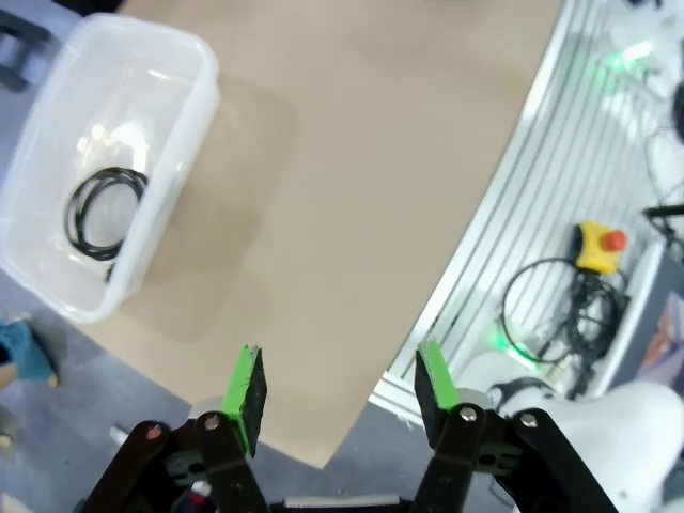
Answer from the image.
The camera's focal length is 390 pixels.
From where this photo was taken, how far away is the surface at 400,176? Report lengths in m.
0.469
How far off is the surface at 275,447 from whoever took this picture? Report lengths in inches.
19.2
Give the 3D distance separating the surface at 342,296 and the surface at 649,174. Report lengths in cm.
71.7
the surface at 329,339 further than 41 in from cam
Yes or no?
No
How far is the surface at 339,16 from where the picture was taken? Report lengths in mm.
450
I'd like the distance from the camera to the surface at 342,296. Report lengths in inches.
18.8
